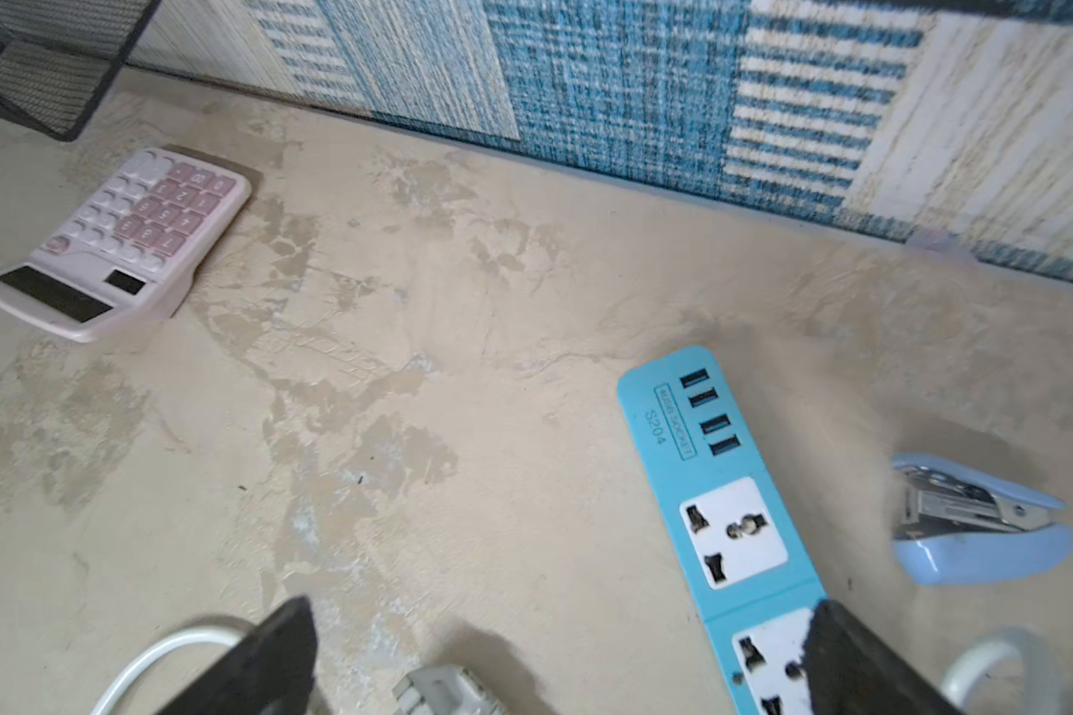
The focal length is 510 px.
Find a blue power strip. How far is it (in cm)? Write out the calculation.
Position in the image: (757, 589)
Edges: (690, 589), (803, 546)
Span in the image = √((803 - 690)² + (589 - 546)²) = 121 px
Real span ≈ 4.9 cm
Distance from the camera = focal length · real span / span in the image = 510 · 4.9 / 121 = 20.7 cm
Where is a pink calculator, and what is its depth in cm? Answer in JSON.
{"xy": [108, 273], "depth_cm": 33.9}
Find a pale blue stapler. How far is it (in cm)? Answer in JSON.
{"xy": [977, 533], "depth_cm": 20.2}
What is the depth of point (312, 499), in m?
0.285
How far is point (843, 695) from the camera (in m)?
0.086
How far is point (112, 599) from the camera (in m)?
0.286
